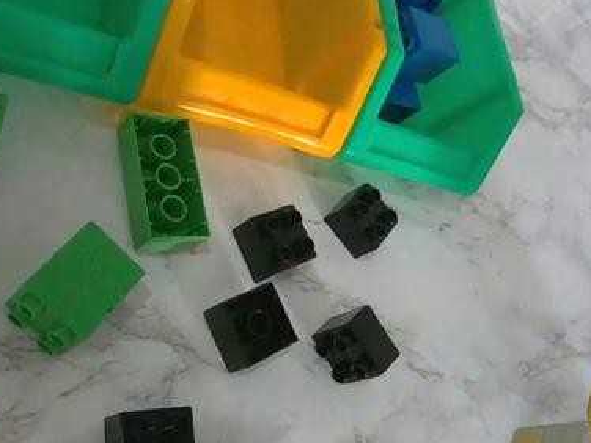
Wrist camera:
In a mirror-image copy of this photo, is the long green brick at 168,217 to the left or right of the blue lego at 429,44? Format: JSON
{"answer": "right"}
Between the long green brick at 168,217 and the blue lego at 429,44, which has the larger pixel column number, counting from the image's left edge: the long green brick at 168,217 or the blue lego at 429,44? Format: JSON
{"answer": "the blue lego"}
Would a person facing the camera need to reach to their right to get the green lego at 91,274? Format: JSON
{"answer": "yes"}
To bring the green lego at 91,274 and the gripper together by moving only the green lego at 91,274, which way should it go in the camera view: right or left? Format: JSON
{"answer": "right"}
